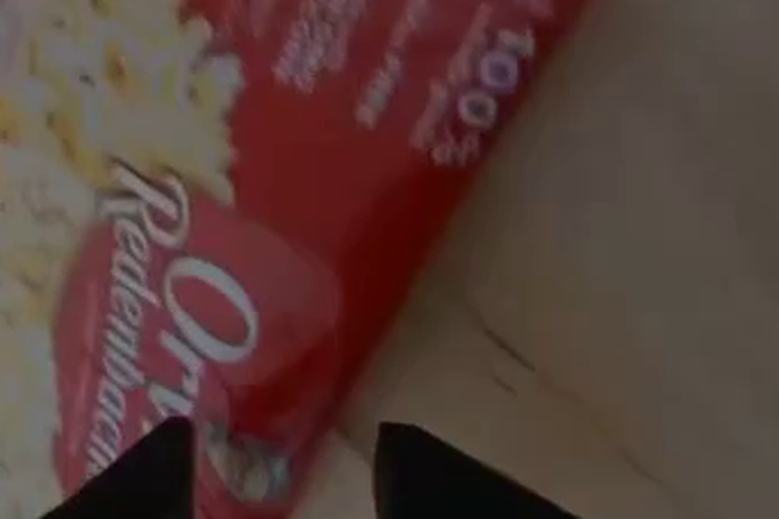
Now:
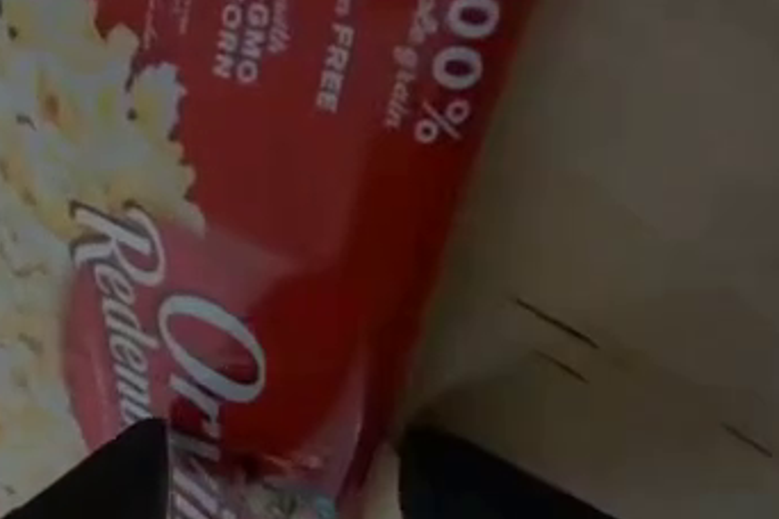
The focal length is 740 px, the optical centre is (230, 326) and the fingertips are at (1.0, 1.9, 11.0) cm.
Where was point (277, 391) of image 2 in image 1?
[261, 359]
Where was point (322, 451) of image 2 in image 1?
[288, 420]
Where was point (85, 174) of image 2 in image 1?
[132, 136]
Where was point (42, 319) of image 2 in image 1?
[48, 262]
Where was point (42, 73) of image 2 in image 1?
[114, 42]
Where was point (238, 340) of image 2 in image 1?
[236, 307]
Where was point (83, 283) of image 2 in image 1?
[100, 234]
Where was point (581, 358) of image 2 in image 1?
[514, 374]
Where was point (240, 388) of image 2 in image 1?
[226, 349]
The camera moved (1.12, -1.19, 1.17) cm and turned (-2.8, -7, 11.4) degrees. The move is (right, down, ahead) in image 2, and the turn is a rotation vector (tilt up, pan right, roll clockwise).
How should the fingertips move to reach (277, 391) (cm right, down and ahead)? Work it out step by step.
In image 1: (261, 359)
Lens distortion: small
With the camera's turn undone = (261, 359) rotated by (2.8, 7, -11.4) degrees = (354, 307)
Disparity in y = 307 − 391 = -84 px
Pixels from centre = 307 − 326 = -19 px
Depth = (focal length × move down − pixels from centre × move ahead) / disparity = (740 × (-1.19) − (-19) × 1.17) / (-84) = (-880.6 − (-22.23)) / (-84) = -858.37 / (-84) = 10.2 cm
Right of the camera = (x − centre x) × depth / focal length = (277 − 230) × 10.2 / 740 = 0.6 cm
Down from the camera = (y − centre y) × depth / focal length = (391 − 326) × 10.2 / 740 = 0.9 cm
From the fingertips = (right, down, depth) − fingertips = (0.6, 0.9, 10.2) − (1.0, 1.9, 11.0) = (-0.4, -1.0, -0.8) cm
Is that point where the fingertips would close? maybe
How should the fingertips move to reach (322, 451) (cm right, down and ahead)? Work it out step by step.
In image 1: (288, 420)
Lens distortion: small
With the camera's turn undone = (288, 420) rotated by (2.8, 7, -11.4) degrees = (393, 363)
Disparity in y = 363 − 451 = -88 px
Pixels from centre = 363 − 326 = 37 px
Depth = (focal length × move down − pixels from centre × move ahead) / disparity = (740 × (-1.19) − 37 × 1.17) / (-88) = (-880.6 − 43.29) / (-88) = -923.89 / (-88) = 10.5 cm
Right of the camera = (x − centre x) × depth / focal length = (322 − 230) × 10.5 / 740 = 1.3 cm
Down from the camera = (y − centre y) × depth / focal length = (451 − 326) × 10.5 / 740 = 1.8 cm
From the fingertips = (right, down, depth) − fingertips = (1.3, 1.8, 10.5) − (1.0, 1.9, 11.0) = (0.3, -0.1, -0.5) cm
Is that point where the fingertips would close? yes
